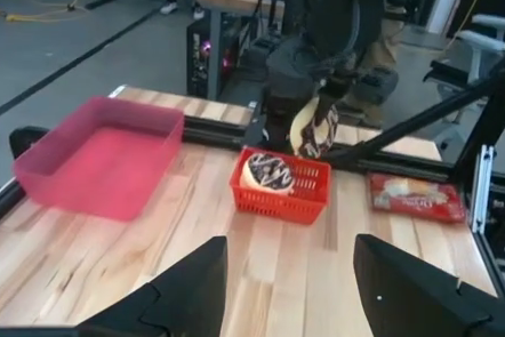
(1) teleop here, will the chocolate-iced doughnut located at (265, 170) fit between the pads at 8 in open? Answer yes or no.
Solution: yes
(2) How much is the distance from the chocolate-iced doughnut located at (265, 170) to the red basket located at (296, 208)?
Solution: 3.0 in
